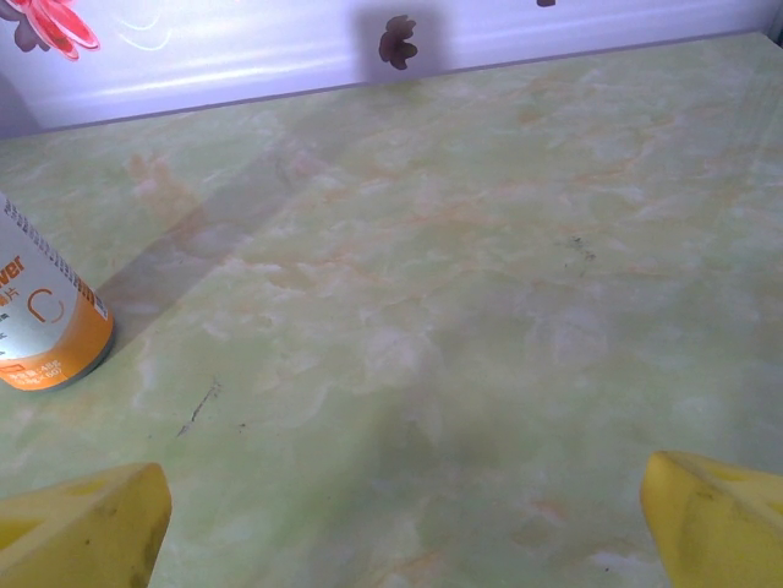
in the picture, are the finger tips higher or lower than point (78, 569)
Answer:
higher
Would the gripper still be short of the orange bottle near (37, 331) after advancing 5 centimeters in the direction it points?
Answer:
yes
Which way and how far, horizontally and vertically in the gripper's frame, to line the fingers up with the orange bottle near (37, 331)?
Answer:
left by 153 millimeters and down by 25 millimeters
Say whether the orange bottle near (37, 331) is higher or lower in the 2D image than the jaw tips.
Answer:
higher
